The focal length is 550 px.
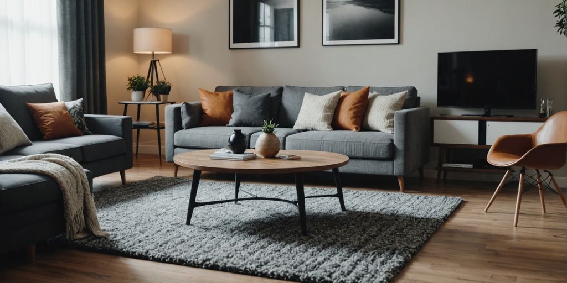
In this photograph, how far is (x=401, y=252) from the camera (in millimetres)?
2766

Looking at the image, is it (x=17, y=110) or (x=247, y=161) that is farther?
(x=17, y=110)

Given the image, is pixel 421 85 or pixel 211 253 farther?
pixel 421 85

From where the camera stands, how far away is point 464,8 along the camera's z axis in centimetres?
509

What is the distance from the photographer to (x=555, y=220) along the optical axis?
3523mm

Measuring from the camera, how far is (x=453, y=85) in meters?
4.94

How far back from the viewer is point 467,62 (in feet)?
16.0

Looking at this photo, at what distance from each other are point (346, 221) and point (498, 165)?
1066 millimetres

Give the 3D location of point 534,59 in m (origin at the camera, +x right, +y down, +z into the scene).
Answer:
(2.09, -0.68, 4.62)

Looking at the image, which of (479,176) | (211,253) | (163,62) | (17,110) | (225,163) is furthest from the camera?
(163,62)

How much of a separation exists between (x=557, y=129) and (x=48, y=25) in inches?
181

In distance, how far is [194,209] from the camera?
3.77 metres

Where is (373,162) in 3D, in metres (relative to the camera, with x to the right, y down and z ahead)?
(0.73, 0.17, 4.48)

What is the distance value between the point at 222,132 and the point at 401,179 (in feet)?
5.36

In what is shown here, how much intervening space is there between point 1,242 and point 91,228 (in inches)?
23.0

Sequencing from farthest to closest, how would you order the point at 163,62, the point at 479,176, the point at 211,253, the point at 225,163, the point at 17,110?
the point at 163,62
the point at 479,176
the point at 17,110
the point at 225,163
the point at 211,253

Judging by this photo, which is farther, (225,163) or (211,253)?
(225,163)

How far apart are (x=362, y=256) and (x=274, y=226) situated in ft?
2.39

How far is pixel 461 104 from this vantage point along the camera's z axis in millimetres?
4930

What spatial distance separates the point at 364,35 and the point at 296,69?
0.82 m

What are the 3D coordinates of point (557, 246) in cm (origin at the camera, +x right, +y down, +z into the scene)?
(145, 56, 294)

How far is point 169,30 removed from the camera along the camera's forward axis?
618cm

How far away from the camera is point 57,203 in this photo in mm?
2906
